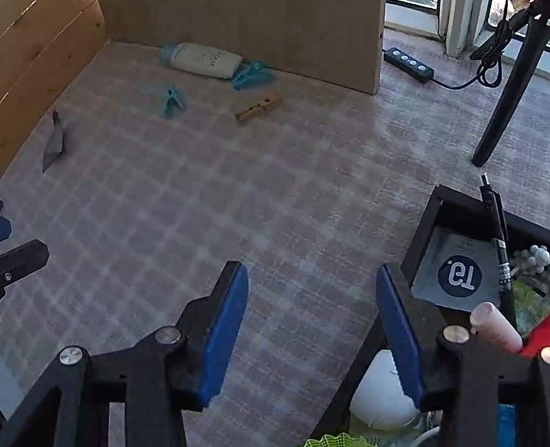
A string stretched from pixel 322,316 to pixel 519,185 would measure 9.1 inches.
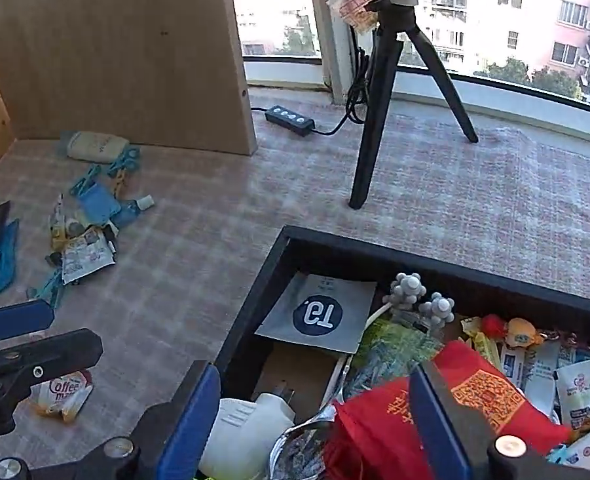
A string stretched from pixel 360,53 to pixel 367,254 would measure 7.5 inches.
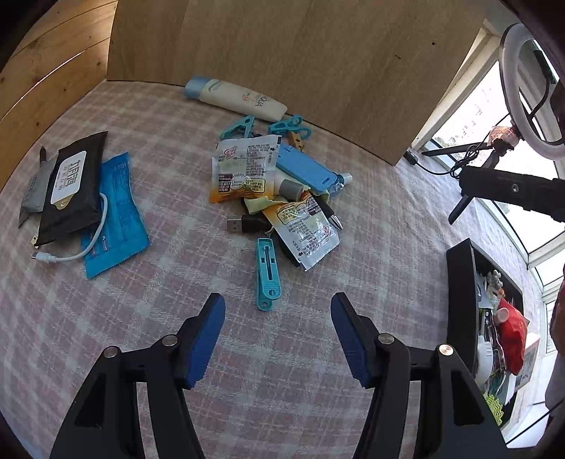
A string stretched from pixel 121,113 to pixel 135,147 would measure 3.6 inches.
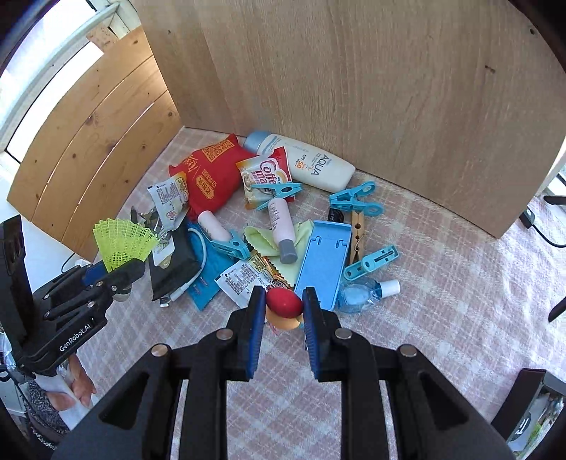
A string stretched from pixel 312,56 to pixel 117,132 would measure 14.6 inches.
